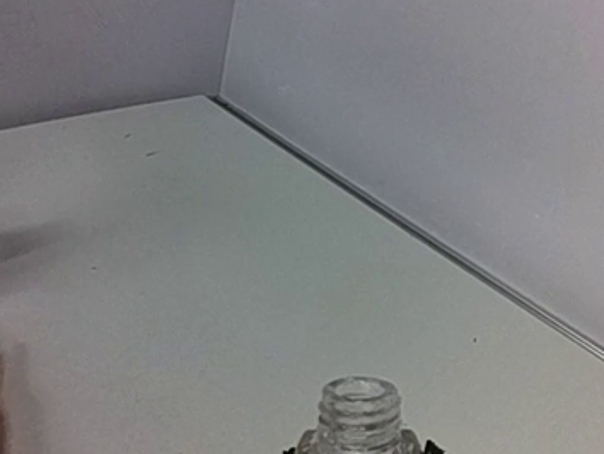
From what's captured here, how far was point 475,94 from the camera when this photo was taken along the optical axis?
0.684 meters

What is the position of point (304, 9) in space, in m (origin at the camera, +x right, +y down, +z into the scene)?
(0.000, -0.330, 0.854)

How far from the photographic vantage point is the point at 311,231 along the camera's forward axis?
713mm

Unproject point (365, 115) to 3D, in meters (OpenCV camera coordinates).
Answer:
(0.090, -0.158, 0.821)

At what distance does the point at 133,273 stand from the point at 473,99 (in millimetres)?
444

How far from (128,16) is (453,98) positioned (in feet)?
1.678

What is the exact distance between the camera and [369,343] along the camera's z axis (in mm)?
564

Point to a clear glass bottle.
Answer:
(360, 417)

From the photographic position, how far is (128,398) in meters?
0.456

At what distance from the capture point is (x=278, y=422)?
465 millimetres

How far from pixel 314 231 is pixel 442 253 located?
0.173m

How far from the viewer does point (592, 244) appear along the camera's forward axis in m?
0.621

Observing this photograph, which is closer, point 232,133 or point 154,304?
point 154,304

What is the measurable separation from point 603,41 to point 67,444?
24.88 inches

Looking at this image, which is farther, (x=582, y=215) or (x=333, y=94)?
(x=333, y=94)

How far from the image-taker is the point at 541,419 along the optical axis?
19.99 inches

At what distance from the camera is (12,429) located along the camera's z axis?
401mm

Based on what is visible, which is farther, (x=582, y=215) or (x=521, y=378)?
(x=582, y=215)
